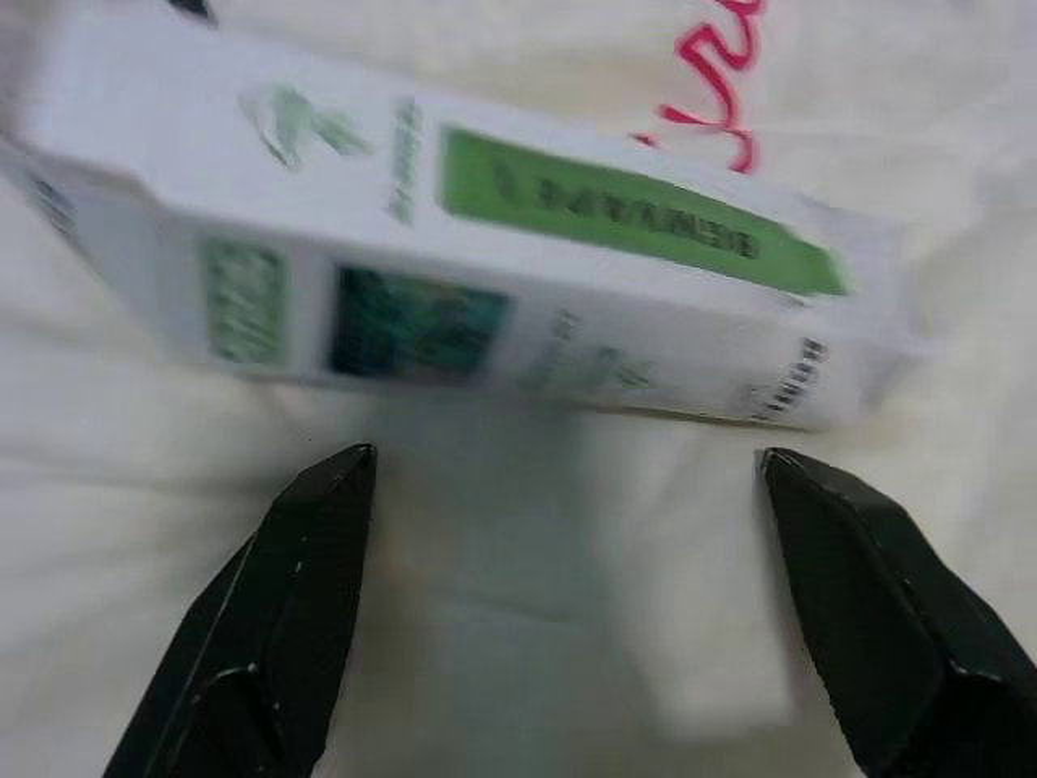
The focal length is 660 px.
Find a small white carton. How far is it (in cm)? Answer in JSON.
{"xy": [315, 218], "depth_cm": 7.6}
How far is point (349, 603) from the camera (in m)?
0.090
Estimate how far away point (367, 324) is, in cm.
9.0
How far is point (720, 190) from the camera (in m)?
0.106
